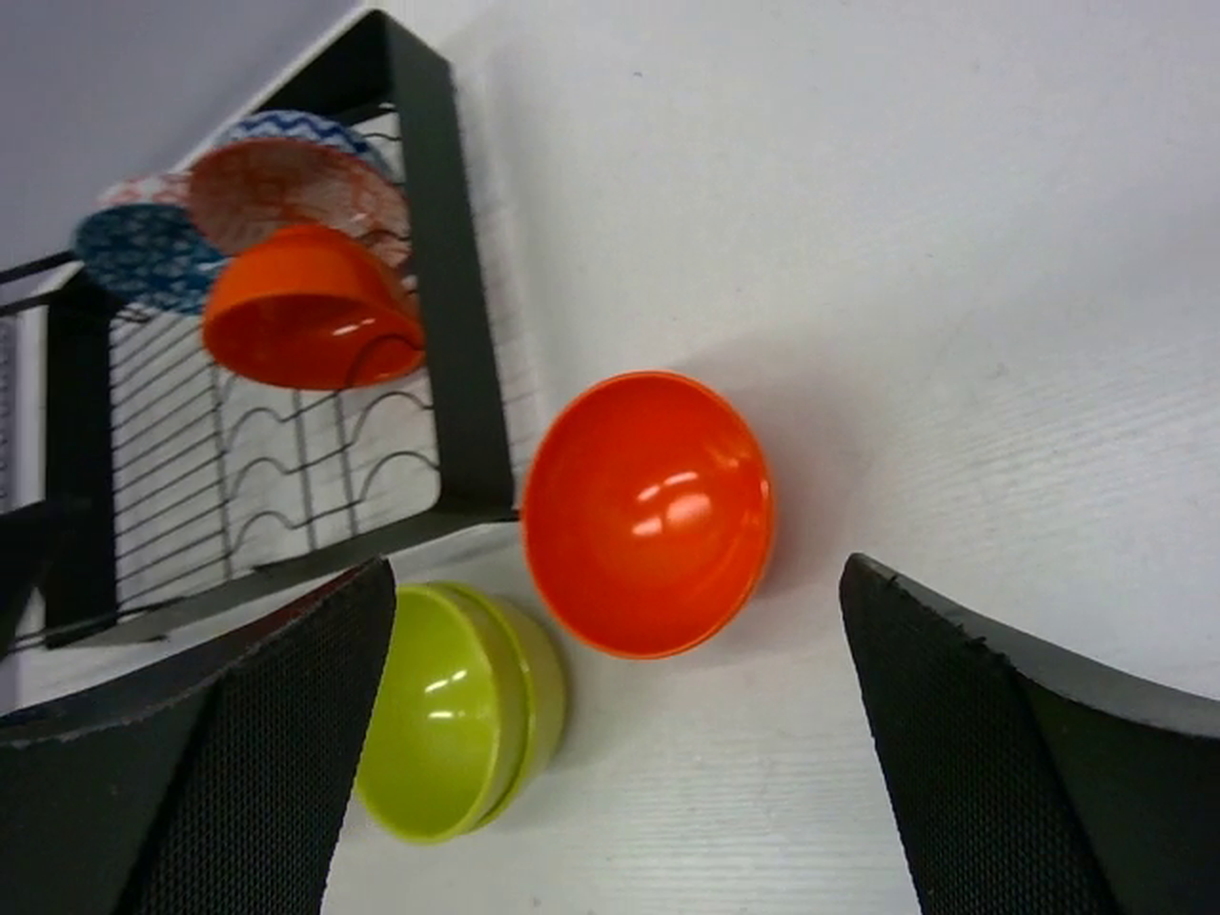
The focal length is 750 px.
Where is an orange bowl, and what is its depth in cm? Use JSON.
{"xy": [650, 504], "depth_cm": 32.0}
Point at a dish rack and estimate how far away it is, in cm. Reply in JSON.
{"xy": [235, 490], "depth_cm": 50.5}
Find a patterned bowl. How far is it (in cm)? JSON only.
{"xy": [142, 248], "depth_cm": 46.8}
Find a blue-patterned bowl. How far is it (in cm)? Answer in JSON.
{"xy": [269, 124], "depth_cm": 37.1}
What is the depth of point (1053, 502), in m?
0.267
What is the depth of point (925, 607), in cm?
11.3
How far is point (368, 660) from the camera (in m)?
0.136
